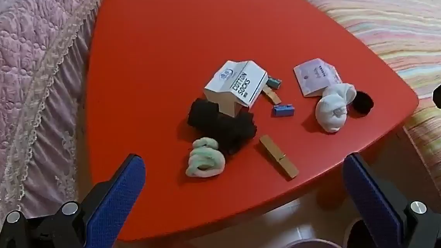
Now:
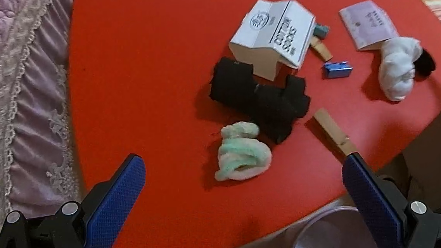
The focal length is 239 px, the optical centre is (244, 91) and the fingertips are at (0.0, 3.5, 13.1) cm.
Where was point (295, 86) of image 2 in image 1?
[245, 118]
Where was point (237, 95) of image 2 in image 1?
[205, 122]
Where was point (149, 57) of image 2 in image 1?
[147, 96]
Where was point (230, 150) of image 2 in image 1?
[195, 153]
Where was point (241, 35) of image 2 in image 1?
[212, 84]
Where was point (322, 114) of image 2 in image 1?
[266, 139]
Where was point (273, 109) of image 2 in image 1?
[229, 132]
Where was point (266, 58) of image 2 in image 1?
[227, 99]
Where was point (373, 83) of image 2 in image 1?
[312, 119]
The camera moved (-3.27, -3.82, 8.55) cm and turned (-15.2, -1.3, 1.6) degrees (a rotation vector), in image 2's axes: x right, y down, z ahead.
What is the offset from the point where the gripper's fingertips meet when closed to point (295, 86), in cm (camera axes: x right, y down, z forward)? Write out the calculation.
Match in image 1: (245, 118)
Lens distortion: small
Without the rotation = (245, 118) rotated by (15.2, 1.3, -1.6) degrees = (250, 54)
Shift in x = 250 - 295 = -45 px
Pixels from centre = 250 - 244 = 6 px
Depth = (focal length * move right - pixels from centre * move ahead) / shift = (239 * (-3.27) - 6 * 8.55) / (-45) = (-781.53 - 51.3) / (-45) = -832.83 / (-45) = 18.5 cm
Right of the camera = (x - centre x) * depth / focal length = (295 - 244) * 18.5 / 239 = 3.9 cm
Down from the camera = (y - centre y) * depth / focal length = (86 - 91) * 18.5 / 239 = -0.4 cm
Offset = (right, down, depth) - fingertips = (3.9, -0.4, 18.5) - (0.0, 3.5, 13.1) = (3.9, -3.9, 5.4) cm
Between the fingers? no
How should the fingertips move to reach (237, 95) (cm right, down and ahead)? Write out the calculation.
Match in image 1: (205, 122)
Lens distortion: small
Without the rotation = (205, 122) rotated by (15.2, 1.3, -1.6) degrees = (211, 59)
Shift in y = 59 - 95 = -36 px
Pixels from centre = 59 - 91 = -32 px
Depth = (focal length * move down - pixels from centre * move ahead) / shift = (239 * (-3.82) - (-32) * 8.55) / (-36) = (-912.98 - (-273.6)) / (-36) = -639.38 / (-36) = 17.8 cm
Right of the camera = (x - centre x) * depth / focal length = (237 - 244) * 17.8 / 239 = -0.5 cm
Down from the camera = (y - centre y) * depth / focal length = (95 - 91) * 17.8 / 239 = 0.3 cm
Offset = (right, down, depth) - fingertips = (-0.5, 0.3, 17.8) - (0.0, 3.5, 13.1) = (-0.5, -3.2, 4.7) cm
Between the fingers? no
